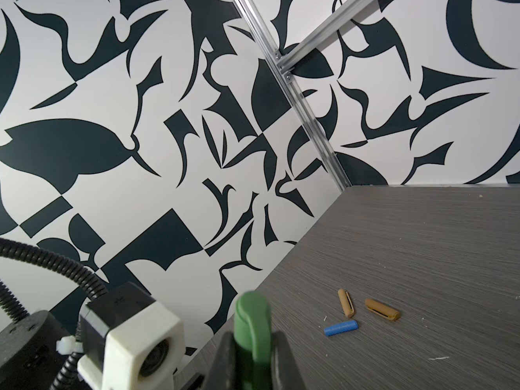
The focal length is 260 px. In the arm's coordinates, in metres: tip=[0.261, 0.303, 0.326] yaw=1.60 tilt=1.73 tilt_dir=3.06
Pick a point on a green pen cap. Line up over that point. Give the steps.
Green pen cap: pixel (251, 323)
Spot straight below the gripper: (249, 344)
Offset right in the image ≈ 0.008 m
Offset up in the image ≈ -0.006 m (measured parallel to the ground, though from here the point appears above the landing spot)
Image right, in the arm's axes = (cos(yaw), sin(yaw)) = (cos(1.60), sin(1.60)) = (-0.029, 1.000)
Image up, in the arm's axes = (-sin(yaw), cos(yaw)) = (-1.000, -0.029)
Move = offset right × image right + offset up × image up = 0.008 × (-0.029, 1.000) + (-0.006) × (-1.000, -0.029) = (0.006, 0.008) m
Goal = tip + move = (0.261, 0.303) + (0.006, 0.008) = (0.267, 0.311) m
Distance to move = √(0.006² + 0.008²) = 0.010 m
Lined up before the move (within 0.02 m)? 0.010 < 0.02, so yes
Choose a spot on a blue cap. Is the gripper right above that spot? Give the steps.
Blue cap: pixel (341, 327)
Spot straight below the gripper: (249, 344)
Offset right in the image ≈ -0.010 m (measured parallel to the ground, though from here the point appears right of the landing spot)
Offset up in the image ≈ 0.292 m
Image right, in the arm's axes = (cos(yaw), sin(yaw)) = (cos(1.60), sin(1.60)) = (-0.029, 1.000)
Image up, in the arm's axes = (-sin(yaw), cos(yaw)) = (-1.000, -0.029)
Move = offset right × image right + offset up × image up = -0.010 × (-0.029, 1.000) + 0.292 × (-1.000, -0.029) = (-0.292, -0.018) m
Goal = tip + move = (0.261, 0.303) + (-0.292, -0.018) = (-0.031, 0.285) m
Distance to move = √((-0.292)² + (-0.018)²) = 0.293 m
Lined up (within 0.02 m)? 0.293 ≥ 0.02, so no
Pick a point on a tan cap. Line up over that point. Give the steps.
Tan cap: pixel (346, 303)
Spot straight below the gripper: (249, 344)
Offset right in the image ≈ 0.016 m
Offset up in the image ≈ 0.331 m
Image right, in the arm's axes = (cos(yaw), sin(yaw)) = (cos(1.60), sin(1.60)) = (-0.029, 1.000)
Image up, in the arm's axes = (-sin(yaw), cos(yaw)) = (-1.000, -0.029)
Move = offset right × image right + offset up × image up = 0.016 × (-0.029, 1.000) + 0.331 × (-1.000, -0.029) = (-0.331, 0.006) m
Goal = tip + move = (0.261, 0.303) + (-0.331, 0.006) = (-0.070, 0.309) m
Distance to move = √((-0.331)² + 0.006²) = 0.331 m
Lined up before the move (within 0.02 m)? 0.331 ≥ 0.02, so no
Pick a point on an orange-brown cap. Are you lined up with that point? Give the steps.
Orange-brown cap: pixel (382, 309)
Spot straight below the gripper: (249, 344)
Offset right in the image ≈ 0.061 m
Offset up in the image ≈ 0.283 m
Image right, in the arm's axes = (cos(yaw), sin(yaw)) = (cos(1.60), sin(1.60)) = (-0.029, 1.000)
Image up, in the arm's axes = (-sin(yaw), cos(yaw)) = (-1.000, -0.029)
Move = offset right × image right + offset up × image up = 0.061 × (-0.029, 1.000) + 0.283 × (-1.000, -0.029) = (-0.285, 0.053) m
Goal = tip + move = (0.261, 0.303) + (-0.285, 0.053) = (-0.024, 0.356) m
Distance to move = √((-0.285)² + 0.053²) = 0.290 m
Lined up (within 0.02 m)? 0.290 ≥ 0.02, so no
